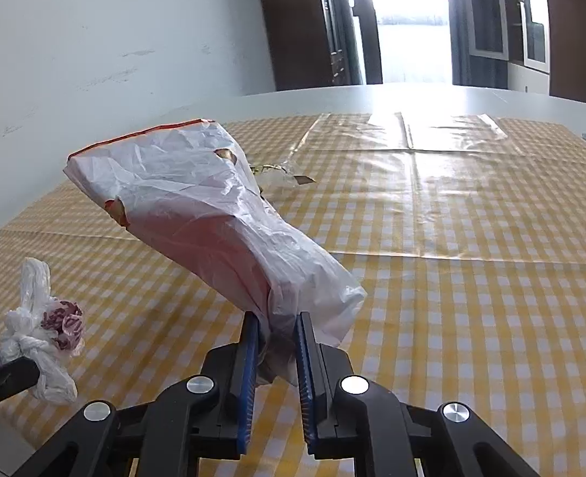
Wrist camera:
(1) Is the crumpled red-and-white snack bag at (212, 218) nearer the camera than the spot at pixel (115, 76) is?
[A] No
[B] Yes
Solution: [B] Yes
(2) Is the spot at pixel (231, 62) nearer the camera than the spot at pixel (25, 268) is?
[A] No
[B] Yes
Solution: [A] No
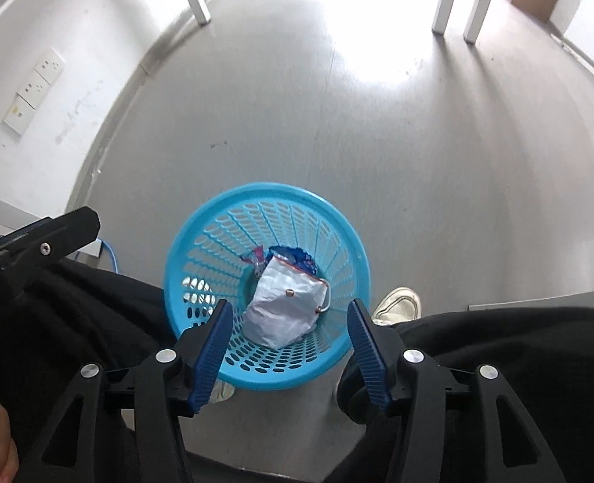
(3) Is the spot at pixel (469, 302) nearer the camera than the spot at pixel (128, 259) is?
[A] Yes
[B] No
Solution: [A] Yes
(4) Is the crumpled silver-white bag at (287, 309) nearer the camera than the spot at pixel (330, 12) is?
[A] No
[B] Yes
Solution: [B] Yes
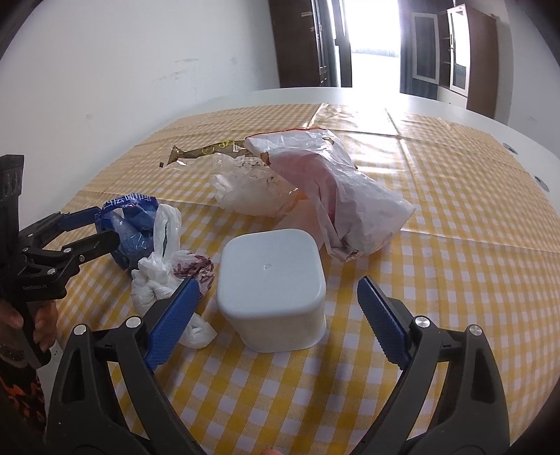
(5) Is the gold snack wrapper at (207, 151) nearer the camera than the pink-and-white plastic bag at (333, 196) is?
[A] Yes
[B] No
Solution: [B] No
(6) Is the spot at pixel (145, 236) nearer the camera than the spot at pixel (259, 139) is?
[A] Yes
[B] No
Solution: [A] Yes
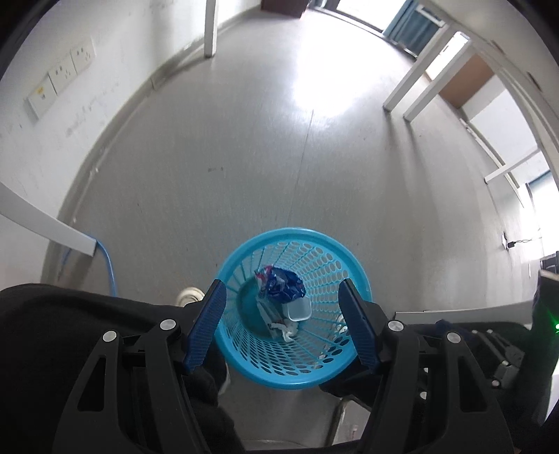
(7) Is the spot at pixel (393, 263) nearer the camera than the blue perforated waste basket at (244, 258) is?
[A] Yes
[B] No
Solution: [B] No
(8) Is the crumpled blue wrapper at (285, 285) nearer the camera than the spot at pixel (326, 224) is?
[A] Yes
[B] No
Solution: [A] Yes
